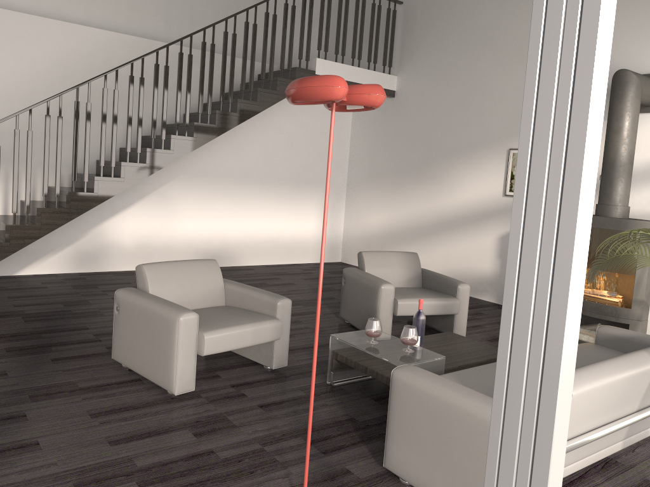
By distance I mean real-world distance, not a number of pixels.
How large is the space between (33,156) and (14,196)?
1116 millimetres

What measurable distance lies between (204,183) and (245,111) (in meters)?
1.37

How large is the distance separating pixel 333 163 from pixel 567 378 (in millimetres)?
8144

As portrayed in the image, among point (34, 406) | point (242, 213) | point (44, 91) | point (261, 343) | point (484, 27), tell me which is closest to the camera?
point (34, 406)

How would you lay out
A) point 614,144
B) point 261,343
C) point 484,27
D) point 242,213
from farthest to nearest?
point 242,213
point 484,27
point 614,144
point 261,343

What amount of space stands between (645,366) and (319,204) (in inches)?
269

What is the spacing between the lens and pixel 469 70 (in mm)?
7395

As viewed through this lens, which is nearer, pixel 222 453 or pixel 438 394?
pixel 438 394

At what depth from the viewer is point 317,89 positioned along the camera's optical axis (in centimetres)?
204

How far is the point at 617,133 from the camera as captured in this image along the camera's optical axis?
205 inches

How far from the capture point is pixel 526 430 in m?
1.20

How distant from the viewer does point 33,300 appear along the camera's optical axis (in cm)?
549

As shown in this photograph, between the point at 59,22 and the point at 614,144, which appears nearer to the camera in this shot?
the point at 614,144

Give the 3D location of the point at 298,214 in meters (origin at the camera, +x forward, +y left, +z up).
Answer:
(8.88, 0.43, 0.11)

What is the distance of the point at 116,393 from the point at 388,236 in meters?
5.66

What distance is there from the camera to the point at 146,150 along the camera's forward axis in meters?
6.34

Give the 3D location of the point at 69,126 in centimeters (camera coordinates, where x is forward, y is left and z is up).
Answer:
(676, 307, 115)

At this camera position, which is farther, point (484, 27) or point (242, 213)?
point (242, 213)

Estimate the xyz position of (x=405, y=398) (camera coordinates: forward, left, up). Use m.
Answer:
(2.61, -0.37, -0.82)

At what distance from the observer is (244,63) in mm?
6959

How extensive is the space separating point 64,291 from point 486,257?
16.3 ft

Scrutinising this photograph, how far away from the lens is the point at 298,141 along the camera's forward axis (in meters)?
8.74

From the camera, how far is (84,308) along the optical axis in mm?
5354
